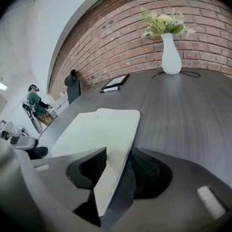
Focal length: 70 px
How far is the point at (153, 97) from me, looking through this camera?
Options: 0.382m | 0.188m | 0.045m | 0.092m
0.188m

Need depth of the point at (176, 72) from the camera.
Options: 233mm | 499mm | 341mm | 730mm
233mm

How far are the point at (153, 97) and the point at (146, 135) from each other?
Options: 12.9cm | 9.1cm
12.9cm

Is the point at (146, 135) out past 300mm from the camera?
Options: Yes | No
No

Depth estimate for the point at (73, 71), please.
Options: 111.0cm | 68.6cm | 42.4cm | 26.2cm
68.6cm

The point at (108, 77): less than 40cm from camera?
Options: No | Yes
No

